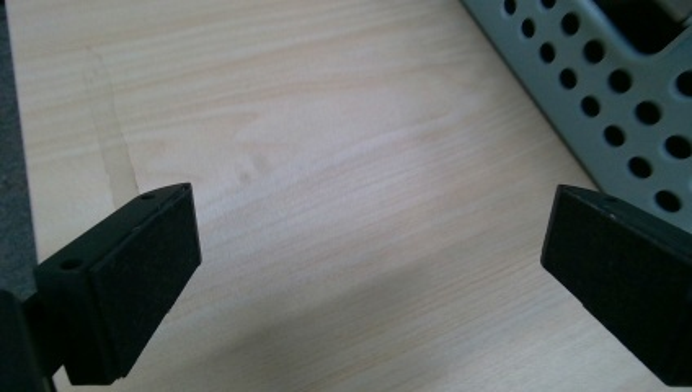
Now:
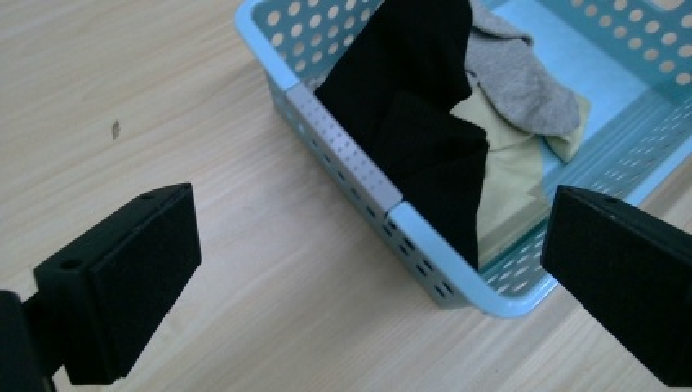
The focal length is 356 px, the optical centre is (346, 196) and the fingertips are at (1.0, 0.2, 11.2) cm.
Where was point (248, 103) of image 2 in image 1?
out of view
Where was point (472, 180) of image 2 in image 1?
out of view
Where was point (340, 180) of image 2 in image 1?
[519, 39]
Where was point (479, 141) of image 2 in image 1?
out of view
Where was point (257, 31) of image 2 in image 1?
out of view
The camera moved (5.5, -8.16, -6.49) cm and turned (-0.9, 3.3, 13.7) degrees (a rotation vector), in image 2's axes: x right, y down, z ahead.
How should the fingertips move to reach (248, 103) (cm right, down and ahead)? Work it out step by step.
Match in image 1: out of view, so can't triangulate
Depth by eye ≈ 27.2 cm
Right of the camera = (x - centre x) · depth / focal length = (248 - 346) · 27.2 / 356 = -7.5 cm
Down from the camera = (y - centre y) · depth / focal length = (103 - 196) · 27.2 / 356 = -7.1 cm
From the fingertips = (right, down, depth) - fingertips = (-7.5, -7.1, 27.2) - (1.0, 0.2, 11.2) = (-8.5, -7.3, 16.0) cm
Would closing now pinch that exact spot? no
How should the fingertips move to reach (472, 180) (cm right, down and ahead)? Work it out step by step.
Match in image 1: out of view, so can't triangulate
Depth by eye ≈ 17.9 cm
Right of the camera = (x - centre x) · depth / focal length = (472 - 346) · 17.9 / 356 = 6.3 cm
Down from the camera = (y - centre y) · depth / focal length = (180 - 196) · 17.9 / 356 = -0.8 cm
From the fingertips = (right, down, depth) - fingertips = (6.3, -0.8, 17.9) - (1.0, 0.2, 11.2) = (5.3, -1.0, 6.7) cm
Would closing now pinch that exact spot? no
